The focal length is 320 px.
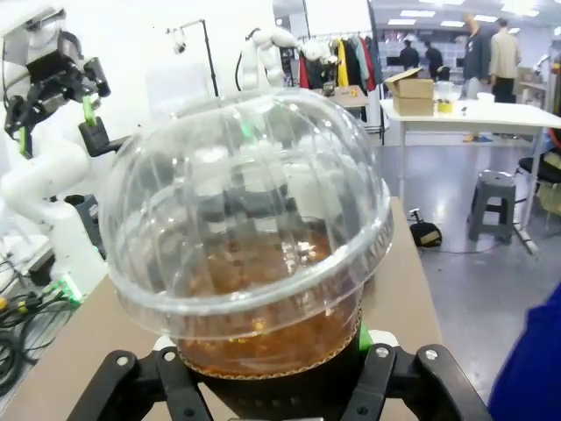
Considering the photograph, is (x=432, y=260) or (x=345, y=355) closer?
(x=345, y=355)

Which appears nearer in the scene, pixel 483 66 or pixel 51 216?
pixel 51 216

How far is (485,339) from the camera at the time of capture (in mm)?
1202

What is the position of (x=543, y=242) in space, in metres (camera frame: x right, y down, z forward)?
(1.819, 0.161, 1.668)

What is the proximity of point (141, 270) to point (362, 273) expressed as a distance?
60 mm

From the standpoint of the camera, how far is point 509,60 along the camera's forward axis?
317.4cm

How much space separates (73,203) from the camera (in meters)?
2.456

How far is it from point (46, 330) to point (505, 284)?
2056 millimetres

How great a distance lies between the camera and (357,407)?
0.074 meters

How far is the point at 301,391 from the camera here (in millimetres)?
88

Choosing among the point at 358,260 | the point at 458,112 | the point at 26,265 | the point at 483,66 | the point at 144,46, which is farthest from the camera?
the point at 483,66

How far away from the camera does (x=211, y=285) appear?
77 mm

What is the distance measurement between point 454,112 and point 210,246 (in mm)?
1729

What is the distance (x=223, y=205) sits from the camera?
0.079 meters

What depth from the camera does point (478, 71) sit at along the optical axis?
3.372 metres

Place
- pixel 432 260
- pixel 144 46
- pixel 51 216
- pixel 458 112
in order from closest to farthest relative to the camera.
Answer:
pixel 51 216 → pixel 458 112 → pixel 432 260 → pixel 144 46

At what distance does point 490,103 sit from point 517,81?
329.9cm

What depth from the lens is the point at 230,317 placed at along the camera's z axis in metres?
0.073

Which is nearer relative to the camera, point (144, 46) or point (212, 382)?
point (212, 382)

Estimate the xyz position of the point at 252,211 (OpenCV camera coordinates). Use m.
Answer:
(-0.007, -0.002, 0.079)

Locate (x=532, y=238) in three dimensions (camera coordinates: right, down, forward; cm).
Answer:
(177.0, 13.3, 174.0)

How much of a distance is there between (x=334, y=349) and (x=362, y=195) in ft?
0.149

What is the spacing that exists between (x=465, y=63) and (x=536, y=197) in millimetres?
2371
